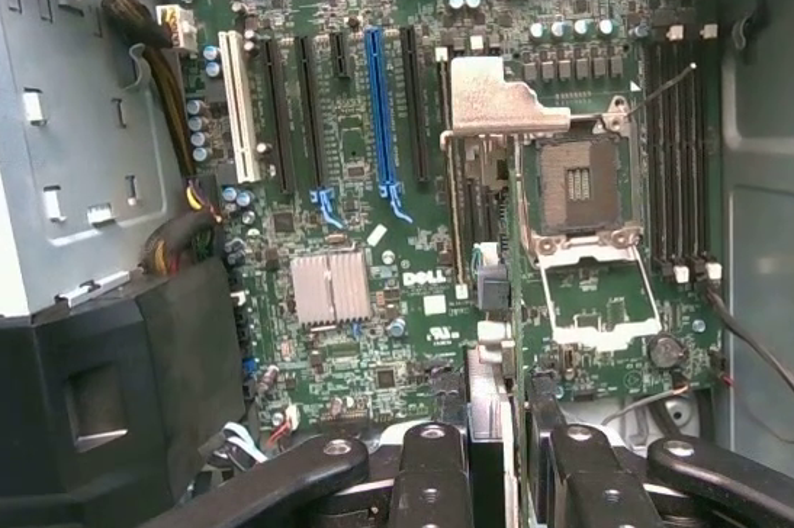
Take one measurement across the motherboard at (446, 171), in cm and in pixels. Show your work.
Actual size ≈ 30.8 cm
Edges: (218, 199), (718, 139)
Size in the image = √((718 - 218)² + (199 - 139)²) = 504 px
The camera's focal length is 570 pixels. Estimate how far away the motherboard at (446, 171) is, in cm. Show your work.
Distance = focal length · actual size / size in the image = 570 · 30.8 / 504 = 34.8 cm
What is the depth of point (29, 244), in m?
0.212
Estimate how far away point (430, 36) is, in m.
0.337
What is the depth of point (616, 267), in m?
0.363
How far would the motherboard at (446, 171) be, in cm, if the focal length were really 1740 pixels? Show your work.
Distance = focal length · actual size / size in the image = 1740 · 30.8 / 504 = 106.3 cm
